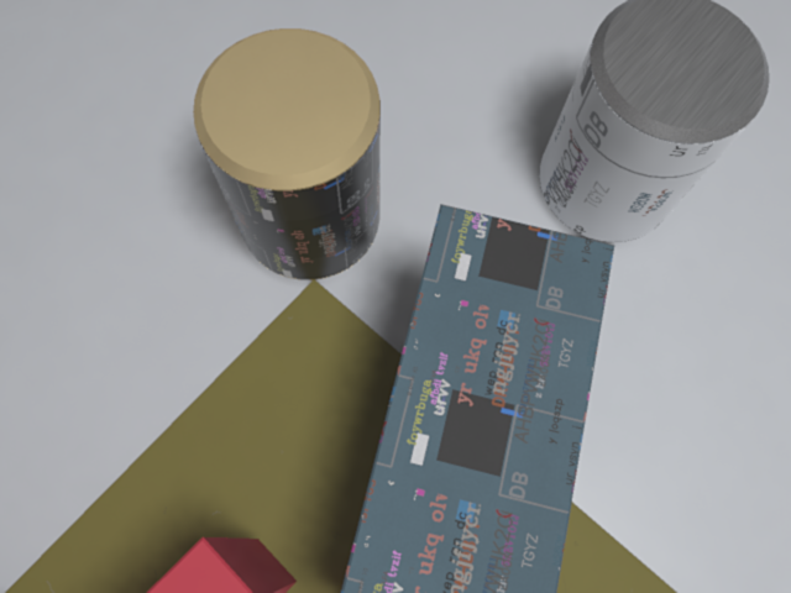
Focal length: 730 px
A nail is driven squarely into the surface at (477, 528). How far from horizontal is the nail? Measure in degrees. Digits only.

90

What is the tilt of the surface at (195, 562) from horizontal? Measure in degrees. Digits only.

0

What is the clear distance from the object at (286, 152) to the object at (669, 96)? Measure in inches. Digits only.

3.5

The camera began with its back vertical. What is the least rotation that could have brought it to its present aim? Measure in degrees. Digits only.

71

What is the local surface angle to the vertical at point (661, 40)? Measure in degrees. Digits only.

90

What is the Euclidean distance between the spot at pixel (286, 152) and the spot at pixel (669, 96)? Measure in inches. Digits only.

6.1

